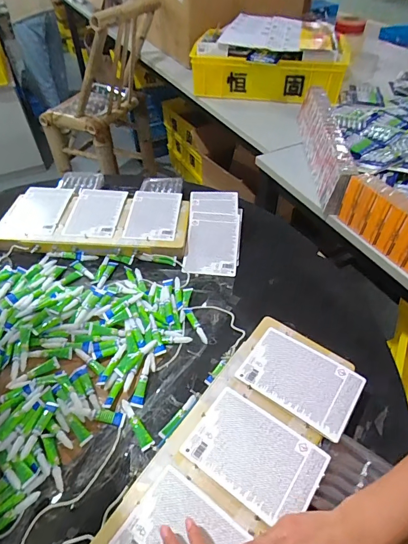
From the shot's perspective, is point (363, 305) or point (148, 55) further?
point (148, 55)

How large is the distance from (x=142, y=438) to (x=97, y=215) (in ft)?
1.667

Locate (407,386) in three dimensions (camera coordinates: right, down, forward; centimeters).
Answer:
(54.6, 30.7, 95.4)

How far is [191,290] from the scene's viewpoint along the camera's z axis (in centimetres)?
71.7

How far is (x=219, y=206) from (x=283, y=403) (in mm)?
488

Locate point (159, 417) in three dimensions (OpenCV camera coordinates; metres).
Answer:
(-0.068, 0.225, 0.551)

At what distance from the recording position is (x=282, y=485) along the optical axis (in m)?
0.450

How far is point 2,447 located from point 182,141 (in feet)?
6.386

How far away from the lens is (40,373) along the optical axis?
0.582 metres

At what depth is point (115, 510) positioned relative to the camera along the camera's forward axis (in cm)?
43.8

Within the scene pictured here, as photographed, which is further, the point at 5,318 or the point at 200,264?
the point at 200,264

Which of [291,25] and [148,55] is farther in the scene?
[148,55]

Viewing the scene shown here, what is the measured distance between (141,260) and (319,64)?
94.0cm

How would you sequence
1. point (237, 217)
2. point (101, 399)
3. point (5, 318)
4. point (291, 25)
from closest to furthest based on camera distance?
point (101, 399), point (5, 318), point (237, 217), point (291, 25)

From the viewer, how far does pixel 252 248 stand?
81.3 centimetres

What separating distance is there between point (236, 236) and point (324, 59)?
78.3 centimetres

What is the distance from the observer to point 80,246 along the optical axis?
77.2 centimetres

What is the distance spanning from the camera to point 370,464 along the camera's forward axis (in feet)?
1.607

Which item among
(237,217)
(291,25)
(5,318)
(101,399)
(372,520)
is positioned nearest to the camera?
(372,520)

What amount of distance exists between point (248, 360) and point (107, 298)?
0.976 ft

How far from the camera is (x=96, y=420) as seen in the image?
537 mm

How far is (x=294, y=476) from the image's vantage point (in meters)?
0.455

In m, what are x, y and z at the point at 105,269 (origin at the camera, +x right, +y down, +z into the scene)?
(-0.210, -0.005, 0.757)
